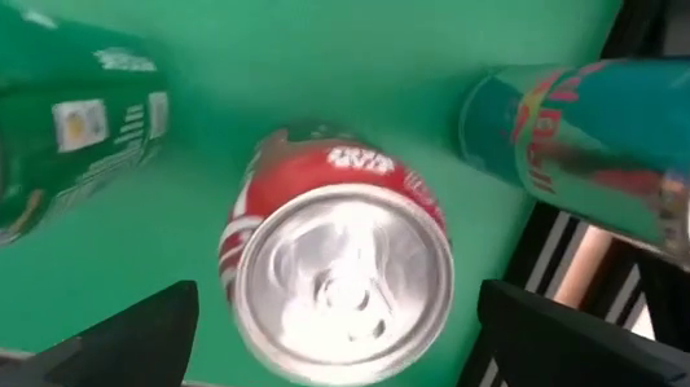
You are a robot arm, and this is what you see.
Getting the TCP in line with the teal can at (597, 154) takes 6.7 centimetres to the right and 3.5 centimetres up.
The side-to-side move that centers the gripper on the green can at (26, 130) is 7.3 centimetres to the left.
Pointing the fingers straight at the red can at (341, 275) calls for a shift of 0.3 centimetres to the left and 0.9 centimetres up.
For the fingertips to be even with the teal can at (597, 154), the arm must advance 1.6 centimetres.
